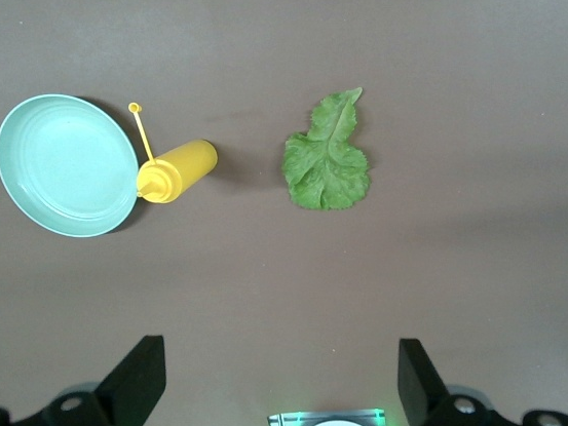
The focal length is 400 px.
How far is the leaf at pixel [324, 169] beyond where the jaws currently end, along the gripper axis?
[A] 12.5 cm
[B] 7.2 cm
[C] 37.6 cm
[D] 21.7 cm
[C]
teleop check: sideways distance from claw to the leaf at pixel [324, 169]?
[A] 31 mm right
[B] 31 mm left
[A]
